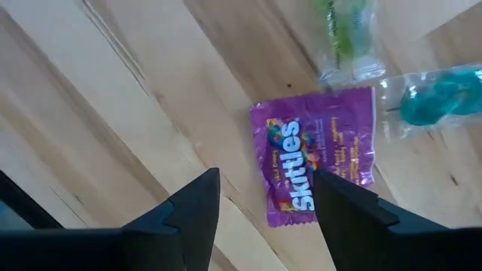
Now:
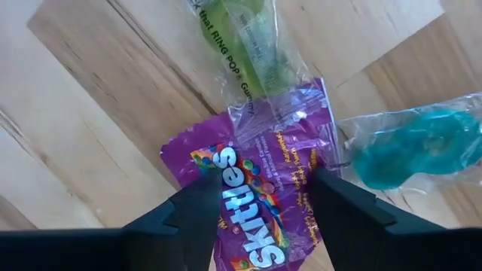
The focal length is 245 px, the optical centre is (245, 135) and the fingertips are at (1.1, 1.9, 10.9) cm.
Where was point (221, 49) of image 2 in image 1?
[330, 16]
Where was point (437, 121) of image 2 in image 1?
[465, 77]
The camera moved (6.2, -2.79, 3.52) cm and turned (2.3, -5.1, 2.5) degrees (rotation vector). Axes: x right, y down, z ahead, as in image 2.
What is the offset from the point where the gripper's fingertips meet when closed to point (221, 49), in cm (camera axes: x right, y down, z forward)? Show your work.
Same point in image 1: (330, 16)
Lens distortion: small
Without the rotation = (330, 16) rotated by (-2.3, 5.1, -2.5) degrees = (348, 20)
Parallax in x = 348 − 221 = 127 px
Pixels from centre = 348 − 245 = 103 px
Depth = (focal length × move right − pixels from centre × move ahead) ÷ parallax = (245 × 6.2 − 103 × 3.52) ÷ 127 = (1519 − 362.56) ÷ 127 = 1156.44 ÷ 127 = 9.1 cm
Right of the camera = (x − centre x) × depth ÷ focal length = (221 − 245) × 9.1 ÷ 245 = -0.9 cm
Down from the camera = (y − centre y) × depth ÷ focal length = (49 − 135) × 9.1 ÷ 245 = -3.2 cm
Offset = (right, down, depth) − fingertips = (-0.9, -3.2, 9.1) − (1.1, 1.9, 10.9) = (-2.0, -5.1, -1.8) cm
Would closing now pinch that exact spot? no
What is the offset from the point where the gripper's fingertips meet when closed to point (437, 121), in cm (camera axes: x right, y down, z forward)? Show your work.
Same point in image 1: (465, 77)
Lens distortion: small
Without the rotation = (465, 77) rotated by (-2.3, 5.1, -2.5) degrees = (502, 72)
Parallax in x = 502 − 437 = 65 px
Pixels from centre = 502 − 245 = 257 px
Depth = (focal length × move right − pixels from centre × move ahead) ÷ parallax = (245 × 6.2 − 257 × 3.52) ÷ 65 = (1519 − 904.64) ÷ 65 = 614.36 ÷ 65 = 9.5 cm
Right of the camera = (x − centre x) × depth ÷ focal length = (437 − 245) × 9.5 ÷ 245 = 7.4 cm
Down from the camera = (y − centre y) × depth ÷ focal length = (121 − 135) × 9.5 ÷ 245 = -0.5 cm
Offset = (right, down, depth) − fingertips = (7.4, -0.5, 9.5) − (1.1, 1.9, 10.9) = (6.3, -2.4, -1.4) cm
Would closing now pinch that exact spot? no
